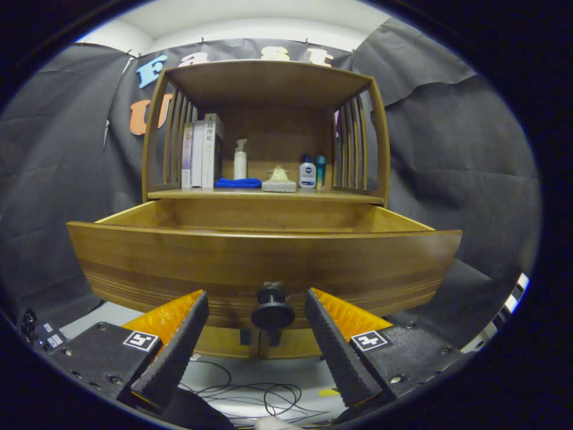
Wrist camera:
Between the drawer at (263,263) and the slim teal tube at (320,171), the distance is 609 millimeters.
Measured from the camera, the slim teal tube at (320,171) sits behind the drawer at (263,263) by 544 millimeters.
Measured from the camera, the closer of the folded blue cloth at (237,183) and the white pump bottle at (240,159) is the folded blue cloth.
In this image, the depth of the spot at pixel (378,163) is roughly 409 millimeters.
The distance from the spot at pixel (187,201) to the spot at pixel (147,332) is 406 millimeters.
